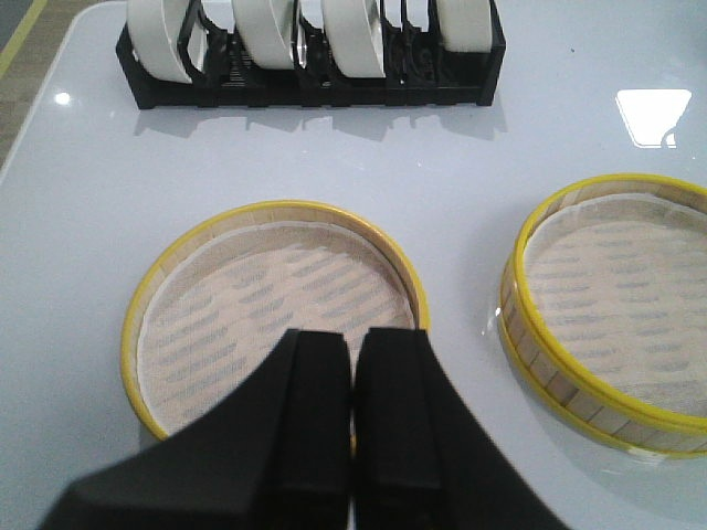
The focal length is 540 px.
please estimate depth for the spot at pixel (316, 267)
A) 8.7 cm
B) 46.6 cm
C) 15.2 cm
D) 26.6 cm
B
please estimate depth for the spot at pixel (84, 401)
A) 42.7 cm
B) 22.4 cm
A
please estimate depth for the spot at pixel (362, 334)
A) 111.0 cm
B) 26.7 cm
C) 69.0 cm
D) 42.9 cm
D
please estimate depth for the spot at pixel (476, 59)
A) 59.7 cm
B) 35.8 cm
A
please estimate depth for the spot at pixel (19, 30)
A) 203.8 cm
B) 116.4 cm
A
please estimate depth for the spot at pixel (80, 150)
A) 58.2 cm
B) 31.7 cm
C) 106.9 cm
A
